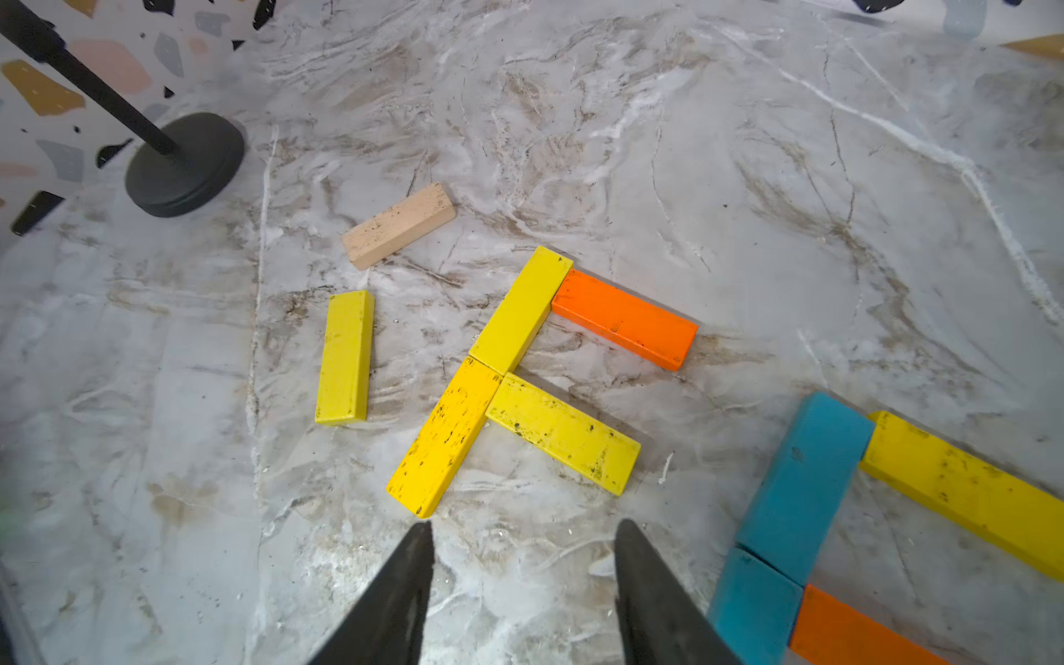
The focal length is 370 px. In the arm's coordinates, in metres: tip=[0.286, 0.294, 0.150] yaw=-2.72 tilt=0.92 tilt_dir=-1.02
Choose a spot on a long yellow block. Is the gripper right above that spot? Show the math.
Long yellow block: at (962, 489)
Going straight down, the gripper lands at: (562, 531)
Offset right in the image ≈ 0.195 m
Offset up in the image ≈ 0.020 m
Image right, in the arm's axes = (cos(yaw), sin(yaw)) = (cos(-2.72), sin(-2.72)) = (-0.912, -0.409)
Image up, in the arm's axes = (-sin(yaw), cos(yaw)) = (0.409, -0.912)
Move = offset right × image right + offset up × image up = 0.195 × (-0.912, -0.409) + 0.020 × (0.409, -0.912) = (-0.170, -0.098) m
Target = tip + move = (0.286, 0.294) + (-0.170, -0.098) = (0.116, 0.196) m
Length of the move = √((-0.170)² + (-0.098)²) = 0.196 m
Lined up (within 0.02 m)? 0.196 ≥ 0.02, so no
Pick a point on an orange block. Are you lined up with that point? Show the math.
Orange block: at (852, 633)
Going straight down, the gripper lands at: (562, 531)
Offset right in the image ≈ 0.130 m
Offset up in the image ≈ -0.037 m
Image right, in the arm's axes = (cos(yaw), sin(yaw)) = (cos(-2.72), sin(-2.72)) = (-0.912, -0.409)
Image up, in the arm's axes = (-sin(yaw), cos(yaw)) = (0.409, -0.912)
Move = offset right × image right + offset up × image up = 0.130 × (-0.912, -0.409) + (-0.037) × (0.409, -0.912) = (-0.134, -0.019) m
Target = tip + move = (0.286, 0.294) + (-0.134, -0.019) = (0.152, 0.275) m
Length of the move = √((-0.134)² + (-0.019)²) = 0.135 m
Lined up (within 0.02 m)? 0.135 ≥ 0.02, so no
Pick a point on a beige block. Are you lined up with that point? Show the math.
Beige block: at (398, 225)
Going straight down, the gripper lands at: (562, 531)
Offset right in the image ≈ -0.122 m
Offset up in the image ≈ 0.200 m
Image right, in the arm's axes = (cos(yaw), sin(yaw)) = (cos(-2.72), sin(-2.72)) = (-0.912, -0.409)
Image up, in the arm's axes = (-sin(yaw), cos(yaw)) = (0.409, -0.912)
Move = offset right × image right + offset up × image up = -0.122 × (-0.912, -0.409) + 0.200 × (0.409, -0.912) = (0.193, -0.133) m
Target = tip + move = (0.286, 0.294) + (0.193, -0.133) = (0.479, 0.161) m
Length of the move = √(0.193² + (-0.133)²) = 0.234 m
Lined up (within 0.02 m)? 0.234 ≥ 0.02, so no
